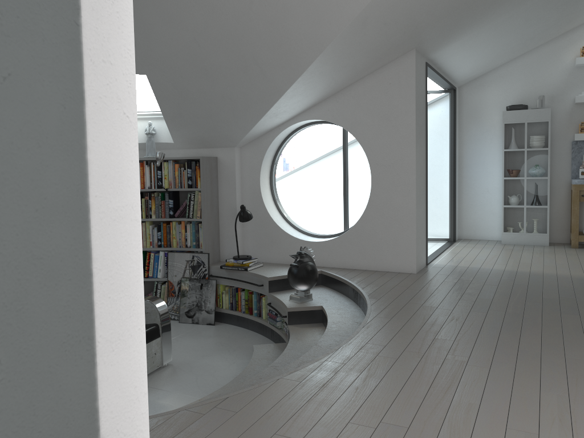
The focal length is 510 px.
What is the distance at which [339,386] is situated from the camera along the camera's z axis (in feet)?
8.90

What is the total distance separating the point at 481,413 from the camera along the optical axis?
239 centimetres

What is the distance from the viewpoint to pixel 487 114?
796 centimetres

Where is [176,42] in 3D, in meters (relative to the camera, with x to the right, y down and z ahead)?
(-1.12, -1.56, 4.88)

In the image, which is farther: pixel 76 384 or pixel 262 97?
pixel 262 97

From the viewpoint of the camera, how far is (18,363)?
0.98 meters

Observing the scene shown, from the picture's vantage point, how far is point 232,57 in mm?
4896

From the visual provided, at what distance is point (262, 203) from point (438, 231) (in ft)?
80.3

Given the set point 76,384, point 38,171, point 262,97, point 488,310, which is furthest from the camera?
point 262,97

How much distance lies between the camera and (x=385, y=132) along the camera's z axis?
5.65 meters

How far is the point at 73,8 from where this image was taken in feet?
3.56

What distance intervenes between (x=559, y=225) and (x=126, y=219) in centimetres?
778

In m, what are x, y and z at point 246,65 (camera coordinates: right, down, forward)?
(-0.44, -1.35, 4.94)

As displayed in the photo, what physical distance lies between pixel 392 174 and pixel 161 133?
119 inches

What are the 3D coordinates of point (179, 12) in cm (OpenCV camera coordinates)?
(-100, -171, 452)

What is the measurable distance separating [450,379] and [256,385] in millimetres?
1065

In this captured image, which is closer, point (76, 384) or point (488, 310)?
point (76, 384)

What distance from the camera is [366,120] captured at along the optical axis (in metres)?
5.74

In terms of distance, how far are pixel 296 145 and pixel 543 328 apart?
34624mm

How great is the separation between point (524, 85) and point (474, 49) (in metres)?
1.84

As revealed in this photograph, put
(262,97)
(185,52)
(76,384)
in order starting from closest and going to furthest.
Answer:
1. (76,384)
2. (185,52)
3. (262,97)

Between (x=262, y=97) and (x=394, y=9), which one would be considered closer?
(x=394, y=9)

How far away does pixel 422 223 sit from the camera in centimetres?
585
